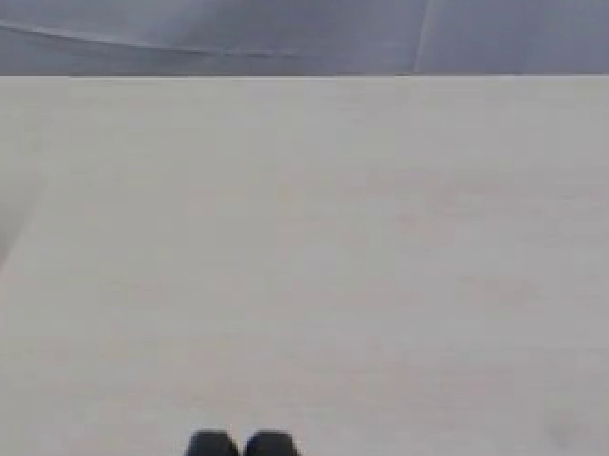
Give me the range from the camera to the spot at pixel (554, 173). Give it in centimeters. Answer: 55.9 centimeters
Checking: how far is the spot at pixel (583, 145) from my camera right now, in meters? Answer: 0.589 meters
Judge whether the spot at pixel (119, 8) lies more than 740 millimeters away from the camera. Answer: yes
